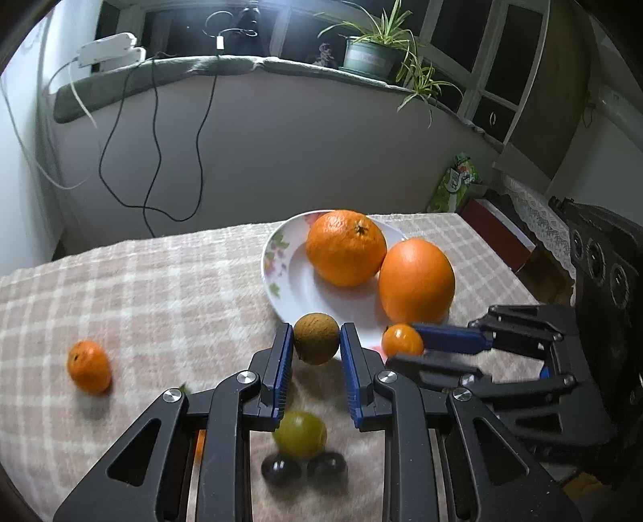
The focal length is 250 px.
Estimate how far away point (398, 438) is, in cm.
5.2
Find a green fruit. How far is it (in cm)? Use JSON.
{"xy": [299, 434], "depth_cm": 11.8}
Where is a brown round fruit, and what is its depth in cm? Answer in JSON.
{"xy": [316, 339], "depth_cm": 11.6}
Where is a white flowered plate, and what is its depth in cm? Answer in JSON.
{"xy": [267, 261], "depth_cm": 20.1}
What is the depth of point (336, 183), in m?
0.65
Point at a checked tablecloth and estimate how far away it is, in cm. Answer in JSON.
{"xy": [161, 289], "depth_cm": 19.2}
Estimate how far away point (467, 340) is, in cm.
13.0
